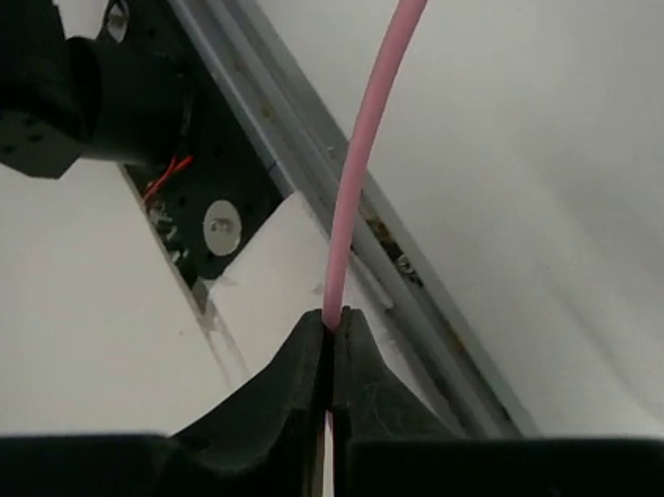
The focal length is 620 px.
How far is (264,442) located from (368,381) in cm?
2.7

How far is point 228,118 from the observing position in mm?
330

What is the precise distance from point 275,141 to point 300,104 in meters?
0.024

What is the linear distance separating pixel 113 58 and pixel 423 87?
0.157 metres

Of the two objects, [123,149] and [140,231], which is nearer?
[123,149]

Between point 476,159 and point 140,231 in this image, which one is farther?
point 140,231

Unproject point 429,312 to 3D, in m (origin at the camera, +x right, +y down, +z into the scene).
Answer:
(0.040, 0.026, 0.254)

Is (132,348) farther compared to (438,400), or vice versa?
(132,348)

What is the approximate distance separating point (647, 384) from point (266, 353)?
0.181 meters

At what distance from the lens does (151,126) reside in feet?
1.069

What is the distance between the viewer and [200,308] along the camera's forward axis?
1.202 ft

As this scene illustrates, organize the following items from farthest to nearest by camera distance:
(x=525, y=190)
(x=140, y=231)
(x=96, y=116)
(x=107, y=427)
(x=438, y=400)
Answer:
1. (x=107, y=427)
2. (x=140, y=231)
3. (x=96, y=116)
4. (x=438, y=400)
5. (x=525, y=190)

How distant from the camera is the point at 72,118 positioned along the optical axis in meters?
0.281

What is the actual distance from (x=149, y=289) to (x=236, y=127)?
13.5 centimetres

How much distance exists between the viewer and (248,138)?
321 mm

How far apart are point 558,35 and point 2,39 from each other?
0.214 metres

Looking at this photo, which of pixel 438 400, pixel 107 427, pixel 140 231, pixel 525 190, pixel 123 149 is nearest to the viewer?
pixel 525 190

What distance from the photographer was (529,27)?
0.223 m

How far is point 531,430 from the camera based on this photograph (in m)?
0.225

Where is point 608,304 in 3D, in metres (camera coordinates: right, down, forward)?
(0.094, 0.019, 0.206)

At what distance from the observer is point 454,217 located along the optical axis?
0.246m

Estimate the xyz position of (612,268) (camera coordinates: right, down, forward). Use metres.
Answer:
(0.095, 0.007, 0.205)

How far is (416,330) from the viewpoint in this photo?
0.259 metres
